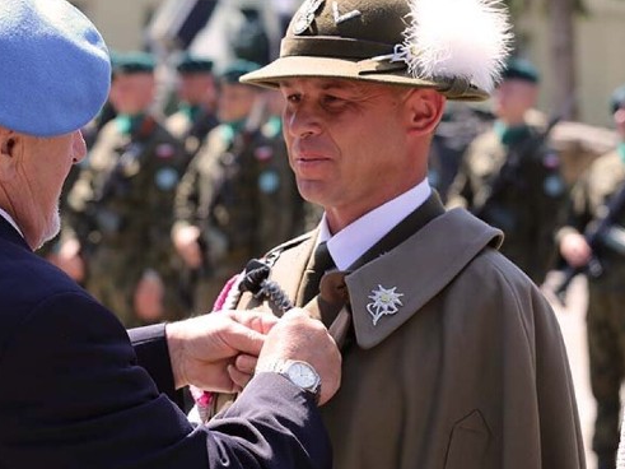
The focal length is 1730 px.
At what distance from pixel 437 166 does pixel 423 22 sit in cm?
1330

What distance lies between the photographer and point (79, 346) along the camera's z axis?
2.65 metres

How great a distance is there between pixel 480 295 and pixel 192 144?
813 centimetres

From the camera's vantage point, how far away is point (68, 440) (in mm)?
2626

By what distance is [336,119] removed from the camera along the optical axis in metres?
3.38

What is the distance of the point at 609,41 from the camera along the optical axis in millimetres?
37279

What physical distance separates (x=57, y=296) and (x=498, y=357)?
901 millimetres

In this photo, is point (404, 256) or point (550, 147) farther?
point (550, 147)

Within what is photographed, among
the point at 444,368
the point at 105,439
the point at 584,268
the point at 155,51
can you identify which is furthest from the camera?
the point at 155,51

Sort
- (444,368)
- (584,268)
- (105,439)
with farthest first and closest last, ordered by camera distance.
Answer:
(584,268) → (444,368) → (105,439)

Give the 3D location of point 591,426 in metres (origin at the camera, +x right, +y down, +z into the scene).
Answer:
(1.56, 1.07, 9.74)

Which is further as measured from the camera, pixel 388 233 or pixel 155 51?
pixel 155 51

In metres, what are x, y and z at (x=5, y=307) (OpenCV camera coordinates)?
(-0.47, 0.11, 2.63)

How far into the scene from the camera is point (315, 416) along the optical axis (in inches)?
116

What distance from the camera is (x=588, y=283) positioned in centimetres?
906

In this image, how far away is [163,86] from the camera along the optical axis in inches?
788

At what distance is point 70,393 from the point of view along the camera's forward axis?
2.63 meters

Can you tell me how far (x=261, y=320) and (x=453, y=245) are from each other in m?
0.39

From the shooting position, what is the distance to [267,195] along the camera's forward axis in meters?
10.6

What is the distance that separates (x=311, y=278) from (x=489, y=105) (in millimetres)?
15994

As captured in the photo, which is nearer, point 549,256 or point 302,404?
point 302,404

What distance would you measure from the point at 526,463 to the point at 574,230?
6275 mm

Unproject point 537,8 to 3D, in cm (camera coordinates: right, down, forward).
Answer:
(376, -377, 2894)
